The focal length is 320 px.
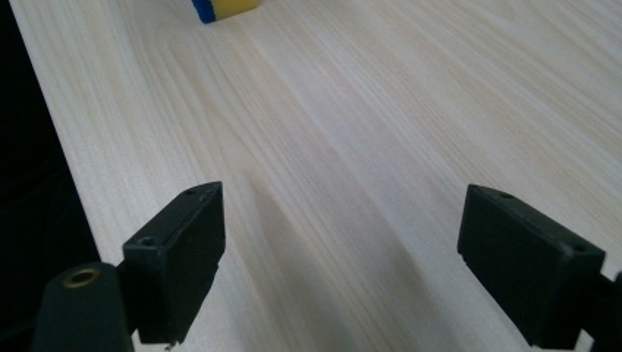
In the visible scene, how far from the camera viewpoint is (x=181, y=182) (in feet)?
0.463

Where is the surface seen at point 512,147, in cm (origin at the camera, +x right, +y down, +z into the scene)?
(9.3, -1.3, 14.5)

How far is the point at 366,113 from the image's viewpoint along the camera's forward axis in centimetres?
15.4

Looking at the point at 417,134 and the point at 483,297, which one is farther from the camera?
the point at 417,134

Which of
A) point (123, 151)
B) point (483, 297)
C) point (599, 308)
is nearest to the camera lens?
point (599, 308)

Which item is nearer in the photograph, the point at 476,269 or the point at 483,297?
the point at 476,269

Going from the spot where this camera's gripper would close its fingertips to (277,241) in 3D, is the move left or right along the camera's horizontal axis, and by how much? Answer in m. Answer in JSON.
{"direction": "left", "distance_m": 0.022}

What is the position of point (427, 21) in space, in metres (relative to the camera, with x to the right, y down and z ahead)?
(0.065, -0.086, 0.177)

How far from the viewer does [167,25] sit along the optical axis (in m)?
0.180

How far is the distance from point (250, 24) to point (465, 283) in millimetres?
168

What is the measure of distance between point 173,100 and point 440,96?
133mm

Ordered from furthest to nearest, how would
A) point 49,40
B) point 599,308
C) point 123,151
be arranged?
1. point 49,40
2. point 123,151
3. point 599,308

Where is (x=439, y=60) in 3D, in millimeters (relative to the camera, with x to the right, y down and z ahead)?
(67, -60, 166)

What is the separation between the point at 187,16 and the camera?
0.182 metres

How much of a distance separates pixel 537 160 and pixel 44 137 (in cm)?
35.5

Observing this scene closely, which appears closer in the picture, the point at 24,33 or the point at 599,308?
the point at 599,308

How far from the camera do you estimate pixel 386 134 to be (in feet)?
0.489

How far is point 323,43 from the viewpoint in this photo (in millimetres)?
172

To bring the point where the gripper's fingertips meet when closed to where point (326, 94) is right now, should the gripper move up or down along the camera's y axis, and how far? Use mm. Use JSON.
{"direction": "up", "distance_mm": 47}

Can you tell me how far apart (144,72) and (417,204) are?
0.151 m

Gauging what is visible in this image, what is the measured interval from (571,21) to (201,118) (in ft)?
0.675

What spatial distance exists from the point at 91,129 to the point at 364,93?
0.134 meters

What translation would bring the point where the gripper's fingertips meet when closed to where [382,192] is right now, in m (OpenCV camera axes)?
(0.022, 0.001, 0.025)

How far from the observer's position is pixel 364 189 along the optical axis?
13.8cm

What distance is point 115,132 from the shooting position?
15.2 cm

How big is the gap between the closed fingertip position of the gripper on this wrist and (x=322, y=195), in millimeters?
26

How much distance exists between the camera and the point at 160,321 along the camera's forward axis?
0.065m
